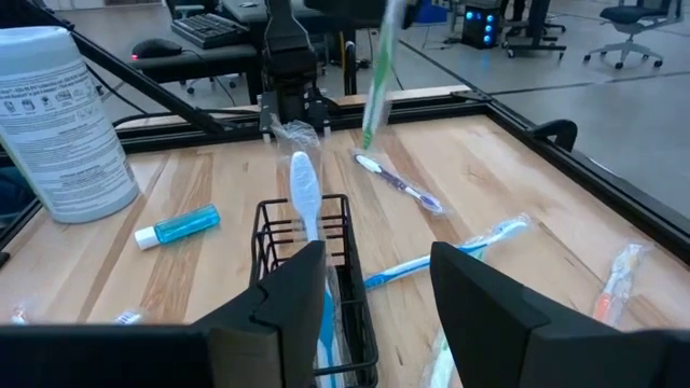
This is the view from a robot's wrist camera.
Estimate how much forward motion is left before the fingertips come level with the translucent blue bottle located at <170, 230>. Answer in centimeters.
26.0 cm
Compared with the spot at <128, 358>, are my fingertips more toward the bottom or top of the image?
top
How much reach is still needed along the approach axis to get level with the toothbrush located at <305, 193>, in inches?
2.4 in
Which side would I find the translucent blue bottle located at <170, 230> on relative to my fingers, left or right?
left
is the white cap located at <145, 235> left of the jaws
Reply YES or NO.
YES
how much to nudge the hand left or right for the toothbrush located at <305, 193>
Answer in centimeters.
left 3.0 cm
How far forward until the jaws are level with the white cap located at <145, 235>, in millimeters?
252 mm
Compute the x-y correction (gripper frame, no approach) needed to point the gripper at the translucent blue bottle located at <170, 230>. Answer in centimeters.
left 20.9 cm, down 12.0 cm
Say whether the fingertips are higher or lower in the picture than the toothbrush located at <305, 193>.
lower
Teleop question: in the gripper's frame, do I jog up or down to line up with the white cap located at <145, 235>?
down
